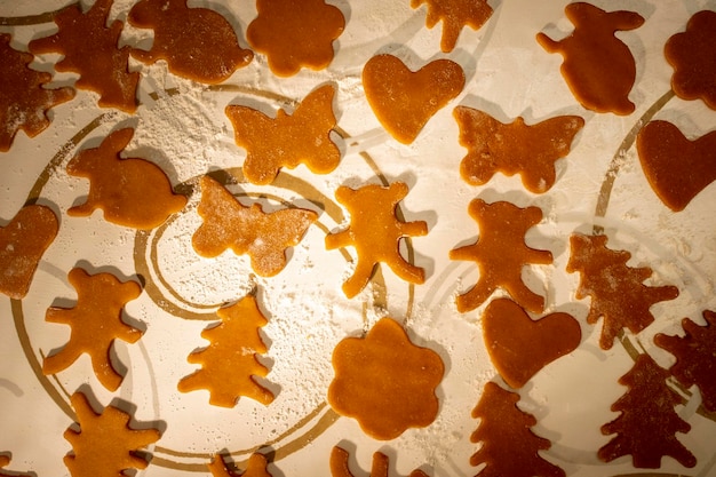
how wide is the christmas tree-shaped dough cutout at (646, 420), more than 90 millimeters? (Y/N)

N

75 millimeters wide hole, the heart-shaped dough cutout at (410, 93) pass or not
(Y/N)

Y

